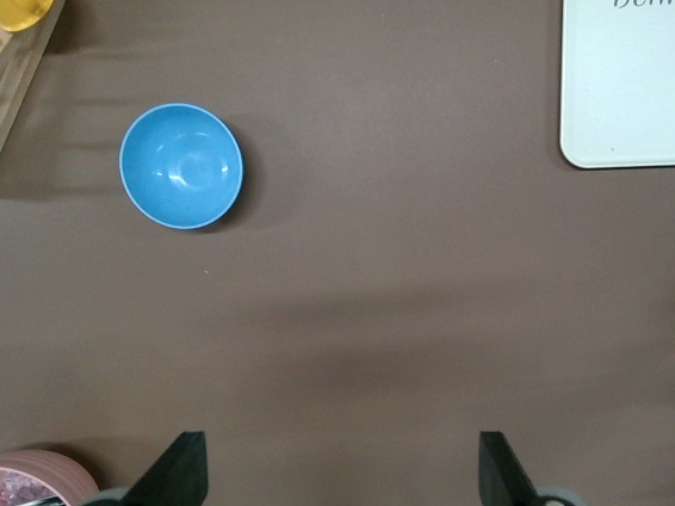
The true width of the blue bowl seen at (183, 168) is 5.3in.
